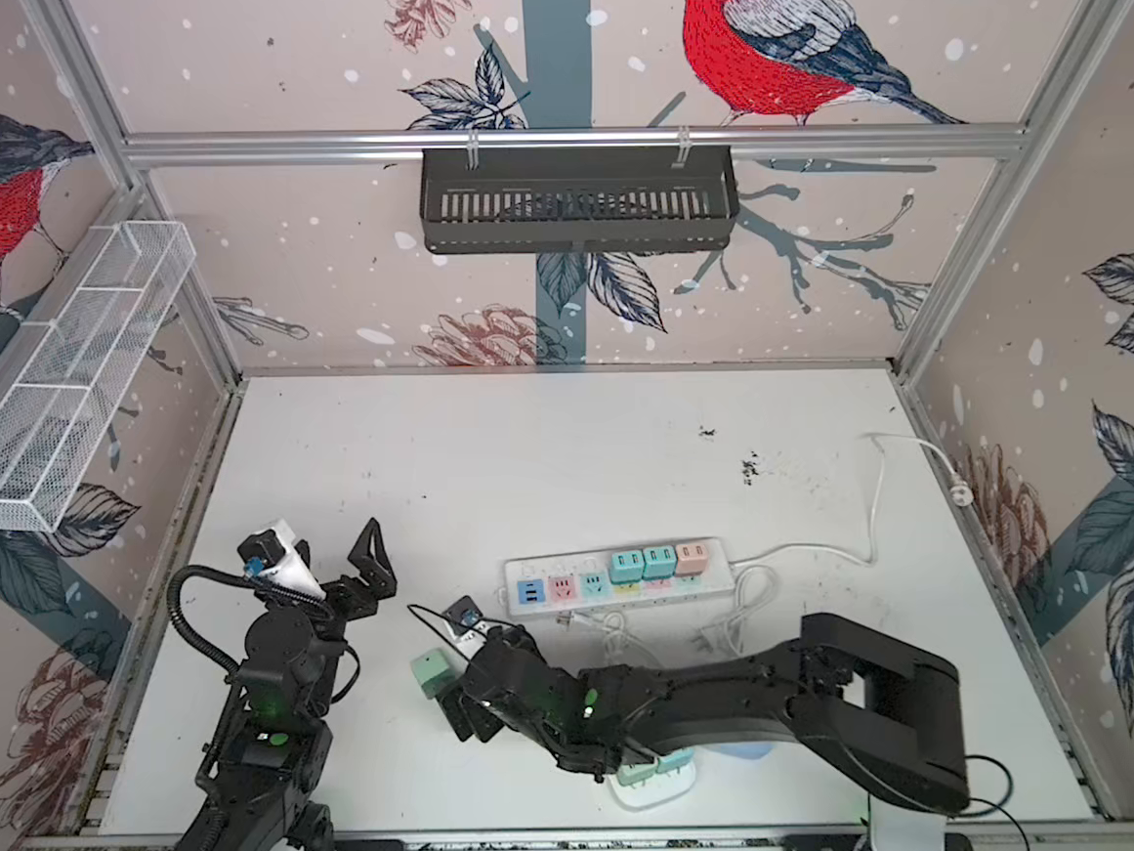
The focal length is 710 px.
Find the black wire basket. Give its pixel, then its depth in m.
(476, 201), 0.956 m
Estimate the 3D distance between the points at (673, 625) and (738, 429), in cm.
37.1
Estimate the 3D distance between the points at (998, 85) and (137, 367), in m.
1.107
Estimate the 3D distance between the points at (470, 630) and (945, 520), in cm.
74.3
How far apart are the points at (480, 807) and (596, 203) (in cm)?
83.1
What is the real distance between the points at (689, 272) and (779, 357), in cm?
25.9
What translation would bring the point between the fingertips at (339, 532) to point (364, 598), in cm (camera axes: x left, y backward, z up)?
-4.7, 7.7, -5.7
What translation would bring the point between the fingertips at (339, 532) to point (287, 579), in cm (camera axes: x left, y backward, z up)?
2.3, 10.7, -3.1
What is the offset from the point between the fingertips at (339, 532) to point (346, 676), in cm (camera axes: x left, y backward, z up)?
-2.6, 6.8, -14.1
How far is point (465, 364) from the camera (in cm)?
126.5
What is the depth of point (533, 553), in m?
0.991
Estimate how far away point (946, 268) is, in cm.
110.9
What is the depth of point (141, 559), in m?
1.032
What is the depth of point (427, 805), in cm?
80.1
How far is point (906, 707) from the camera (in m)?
0.492
